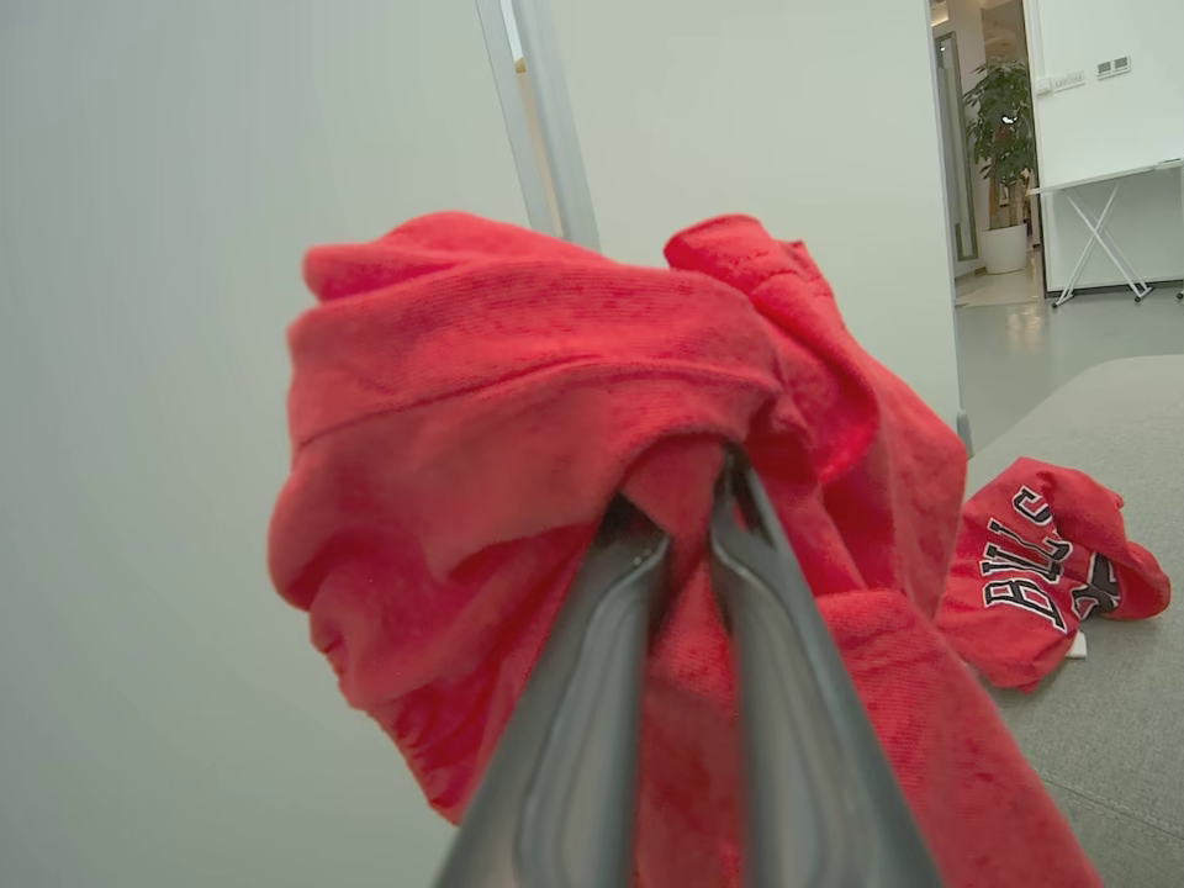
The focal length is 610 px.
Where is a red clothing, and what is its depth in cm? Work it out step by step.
Location: (1050, 571)
Opposite edges: (984, 488), (1073, 635)
Size in pixels = sqrt((1073 - 984)^2 + (635 - 488)^2) = 172 px
Actual size ≈ 12.2 cm
Distance = focal length * actual size / size in pixels = 610 * 12.2 / 172 = 43.3 cm
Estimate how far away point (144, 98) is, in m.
0.425
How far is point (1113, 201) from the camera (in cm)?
315.9
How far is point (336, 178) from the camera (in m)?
0.519
